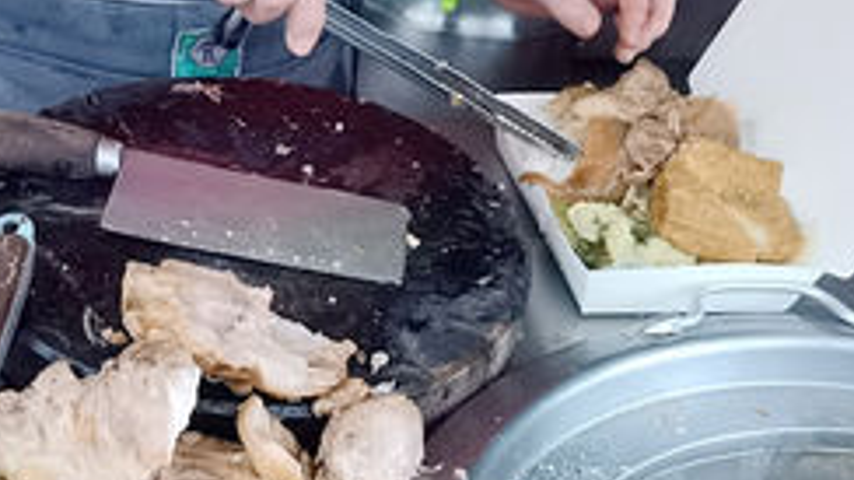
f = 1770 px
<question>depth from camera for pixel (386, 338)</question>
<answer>Pixel (386, 338) appears at a camera distance of 98.0 centimeters.</answer>
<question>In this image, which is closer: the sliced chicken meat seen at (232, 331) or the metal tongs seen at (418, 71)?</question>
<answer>The sliced chicken meat seen at (232, 331) and the metal tongs seen at (418, 71) differ in depth, and the closer of them is the sliced chicken meat.</answer>
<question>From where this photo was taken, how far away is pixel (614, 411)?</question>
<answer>The depth of pixel (614, 411) is 103.4 centimeters.</answer>
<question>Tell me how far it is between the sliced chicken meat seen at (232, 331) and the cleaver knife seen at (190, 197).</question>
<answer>Straight-line distance, the sliced chicken meat seen at (232, 331) to the cleaver knife seen at (190, 197): 13.3 centimeters.</answer>
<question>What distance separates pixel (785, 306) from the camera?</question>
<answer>In this image, the depth of pixel (785, 306) is roughly 109.2 centimeters.</answer>
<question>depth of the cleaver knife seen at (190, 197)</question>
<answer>The estimated depth of the cleaver knife seen at (190, 197) from the camera is 103.5 centimeters.</answer>
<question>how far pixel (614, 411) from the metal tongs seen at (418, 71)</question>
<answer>As the crow flies, pixel (614, 411) to the metal tongs seen at (418, 71) is 25.5 centimeters.</answer>
